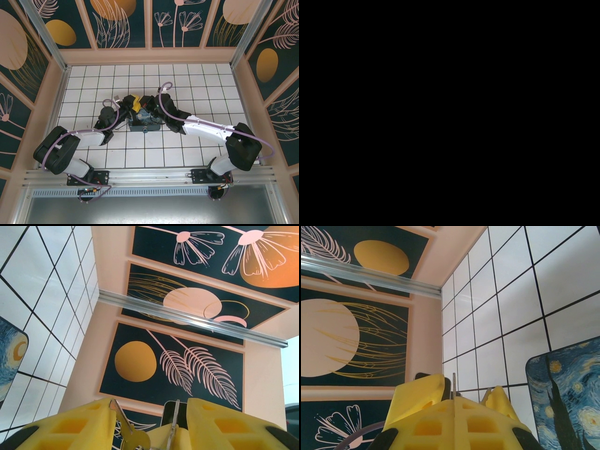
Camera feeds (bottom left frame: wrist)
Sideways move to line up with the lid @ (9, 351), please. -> left 4.9 in
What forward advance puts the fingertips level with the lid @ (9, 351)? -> 2.7 in
